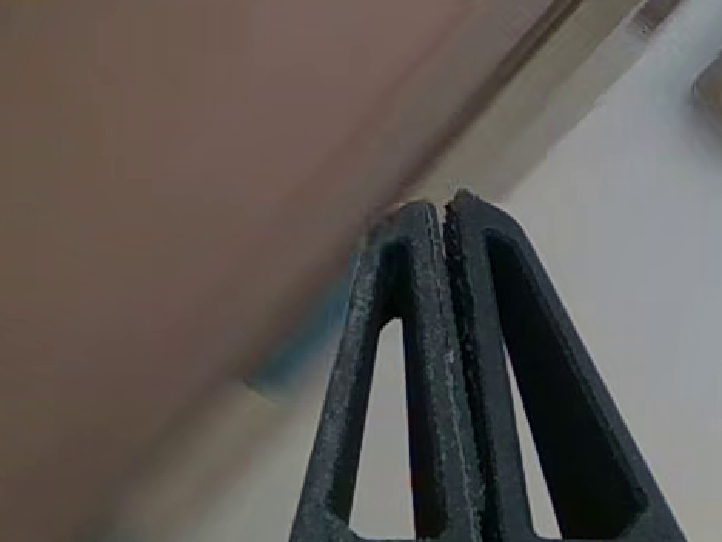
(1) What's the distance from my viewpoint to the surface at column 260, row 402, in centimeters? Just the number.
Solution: 60.7
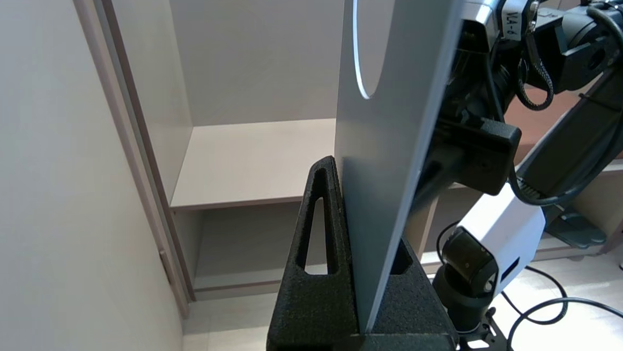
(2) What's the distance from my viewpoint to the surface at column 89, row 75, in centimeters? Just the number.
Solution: 60.0
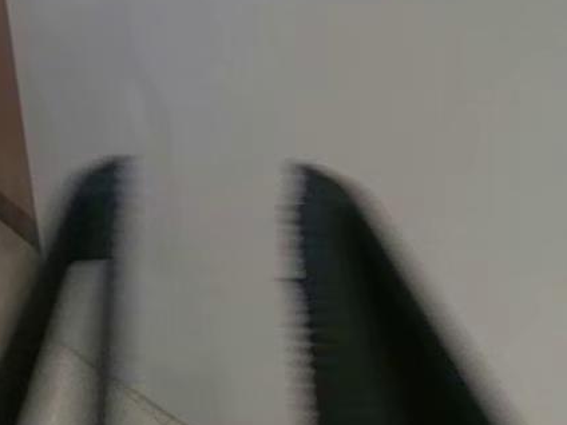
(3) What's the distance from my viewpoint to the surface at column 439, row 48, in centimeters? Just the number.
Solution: 44.3
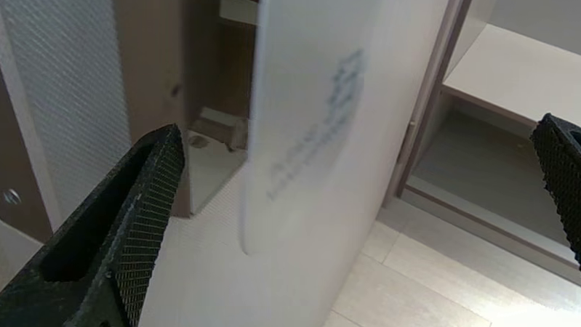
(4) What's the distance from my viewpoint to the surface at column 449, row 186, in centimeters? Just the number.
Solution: 131.9
